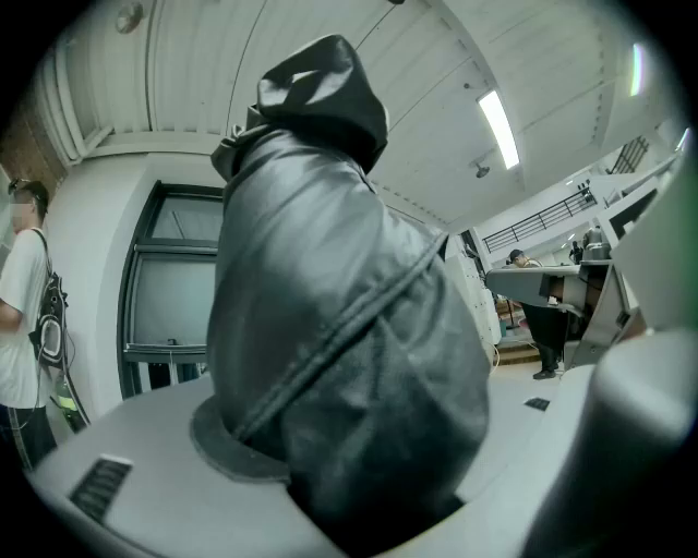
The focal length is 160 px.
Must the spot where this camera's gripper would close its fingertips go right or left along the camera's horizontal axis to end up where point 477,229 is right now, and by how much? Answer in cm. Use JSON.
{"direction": "right", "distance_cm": 494.0}

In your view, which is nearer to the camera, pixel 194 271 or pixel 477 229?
pixel 194 271

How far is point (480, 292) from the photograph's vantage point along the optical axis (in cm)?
234.0

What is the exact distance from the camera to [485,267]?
16.027ft

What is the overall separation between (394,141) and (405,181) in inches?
27.43

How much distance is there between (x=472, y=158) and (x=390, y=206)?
1.34m

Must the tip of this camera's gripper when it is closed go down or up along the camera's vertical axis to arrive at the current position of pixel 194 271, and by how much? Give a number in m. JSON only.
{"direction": "up", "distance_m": 0.116}

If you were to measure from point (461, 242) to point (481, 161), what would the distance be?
124.91 inches

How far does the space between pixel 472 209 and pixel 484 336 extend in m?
2.50

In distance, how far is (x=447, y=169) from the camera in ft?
5.87

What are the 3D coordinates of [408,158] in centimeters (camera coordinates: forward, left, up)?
(163.1, -72.9, 145.0)

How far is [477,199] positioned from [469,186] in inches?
21.81

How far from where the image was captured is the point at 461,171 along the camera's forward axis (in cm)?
181.2

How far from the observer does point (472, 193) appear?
2269 millimetres

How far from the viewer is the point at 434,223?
3.02 meters

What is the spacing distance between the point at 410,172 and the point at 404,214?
0.67 meters

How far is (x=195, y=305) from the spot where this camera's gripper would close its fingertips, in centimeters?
140.8

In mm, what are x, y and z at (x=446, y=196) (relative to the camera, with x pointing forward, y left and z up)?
(2372, -1688, 1419)

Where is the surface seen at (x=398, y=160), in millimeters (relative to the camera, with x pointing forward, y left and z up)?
(1657, -611, 1421)

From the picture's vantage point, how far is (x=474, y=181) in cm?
198.2

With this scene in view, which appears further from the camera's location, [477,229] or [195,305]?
[477,229]

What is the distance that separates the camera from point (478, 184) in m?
2.05

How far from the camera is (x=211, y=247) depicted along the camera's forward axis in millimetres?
1066
